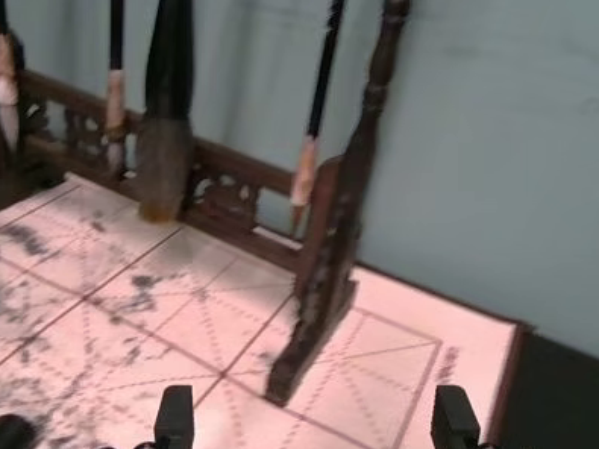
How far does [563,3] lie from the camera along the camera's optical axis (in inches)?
13.07

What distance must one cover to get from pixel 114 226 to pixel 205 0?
17.5 cm

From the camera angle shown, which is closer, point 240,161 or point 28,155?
point 240,161

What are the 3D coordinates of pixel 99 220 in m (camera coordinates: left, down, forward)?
(0.148, -0.003, 0.439)

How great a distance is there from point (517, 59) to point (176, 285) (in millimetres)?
256

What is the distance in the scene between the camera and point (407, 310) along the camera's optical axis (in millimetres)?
414

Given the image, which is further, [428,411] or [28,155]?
[28,155]

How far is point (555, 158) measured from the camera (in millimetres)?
366

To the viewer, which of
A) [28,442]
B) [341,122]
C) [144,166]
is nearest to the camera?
[28,442]

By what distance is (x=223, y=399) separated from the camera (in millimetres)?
323

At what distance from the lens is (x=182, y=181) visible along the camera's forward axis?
33.8 cm

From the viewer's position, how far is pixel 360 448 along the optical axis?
310 millimetres

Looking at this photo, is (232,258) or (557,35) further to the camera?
(232,258)

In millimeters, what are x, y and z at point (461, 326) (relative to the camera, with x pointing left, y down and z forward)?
(-110, 70, 407)

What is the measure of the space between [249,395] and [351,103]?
0.201 m

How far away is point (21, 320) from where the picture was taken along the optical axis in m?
0.343

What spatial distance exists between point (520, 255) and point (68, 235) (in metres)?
0.311

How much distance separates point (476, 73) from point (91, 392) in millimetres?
288

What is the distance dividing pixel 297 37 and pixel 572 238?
0.222 m

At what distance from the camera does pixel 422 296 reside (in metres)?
0.428

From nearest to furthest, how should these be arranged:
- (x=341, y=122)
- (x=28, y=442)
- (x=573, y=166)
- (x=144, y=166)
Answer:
1. (x=28, y=442)
2. (x=144, y=166)
3. (x=573, y=166)
4. (x=341, y=122)

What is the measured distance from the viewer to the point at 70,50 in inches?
19.14

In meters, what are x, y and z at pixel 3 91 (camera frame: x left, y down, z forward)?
(0.193, -0.087, 0.382)
